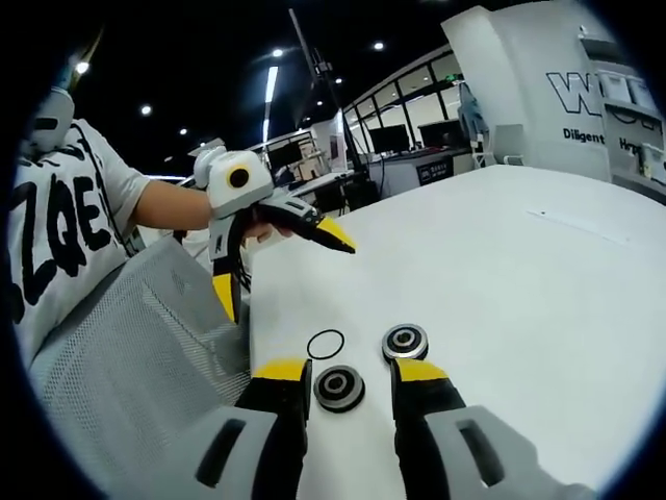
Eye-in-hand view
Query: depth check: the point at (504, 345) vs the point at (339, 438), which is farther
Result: the point at (504, 345)
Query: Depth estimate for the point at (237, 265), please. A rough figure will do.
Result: 21 centimetres
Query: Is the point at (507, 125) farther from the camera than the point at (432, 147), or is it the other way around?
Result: the point at (432, 147)
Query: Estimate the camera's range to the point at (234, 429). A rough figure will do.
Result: 5 centimetres
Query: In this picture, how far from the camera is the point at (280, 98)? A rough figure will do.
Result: 316 centimetres
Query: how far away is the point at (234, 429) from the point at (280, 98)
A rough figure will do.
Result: 442 centimetres
